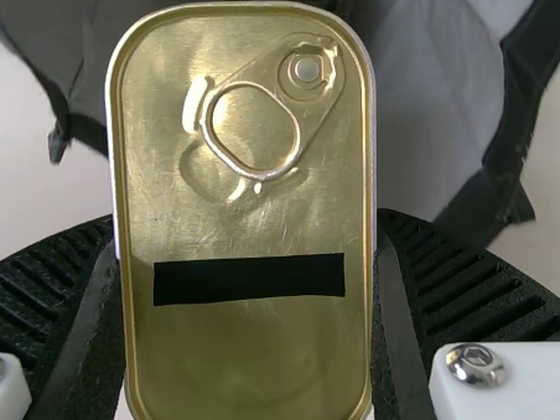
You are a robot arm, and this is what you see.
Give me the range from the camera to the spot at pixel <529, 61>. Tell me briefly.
Around 149 mm.
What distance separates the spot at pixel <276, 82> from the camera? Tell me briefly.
Around 100 mm.
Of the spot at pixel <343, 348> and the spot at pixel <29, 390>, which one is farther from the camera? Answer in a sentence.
The spot at pixel <343, 348> is the farther one.
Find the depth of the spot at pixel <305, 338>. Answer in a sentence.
I'd say 105 mm.
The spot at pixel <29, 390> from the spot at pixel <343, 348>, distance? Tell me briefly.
About 61 mm apart.
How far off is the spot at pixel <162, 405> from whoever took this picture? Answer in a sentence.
That's 105 mm.
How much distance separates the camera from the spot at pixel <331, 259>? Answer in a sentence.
I'd estimate 104 mm.
